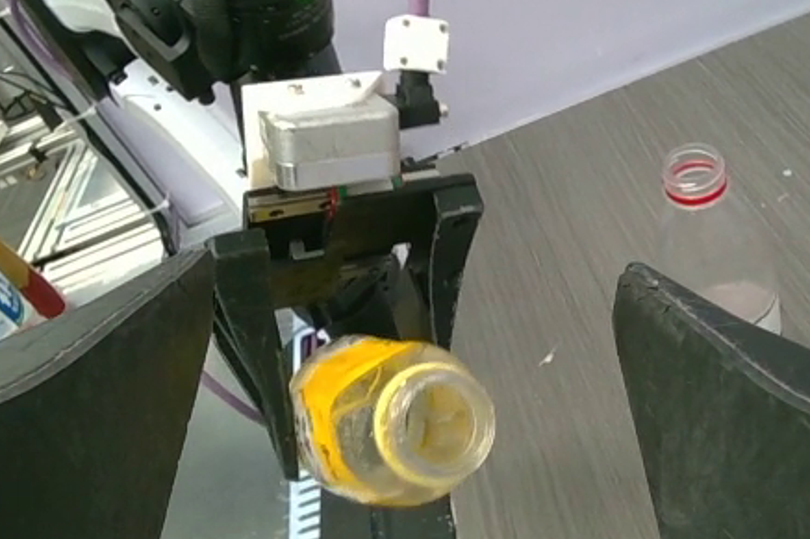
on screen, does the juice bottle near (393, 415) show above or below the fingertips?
below
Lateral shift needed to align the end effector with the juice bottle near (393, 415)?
left by 0.5 cm
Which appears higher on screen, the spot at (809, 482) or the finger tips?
the finger tips
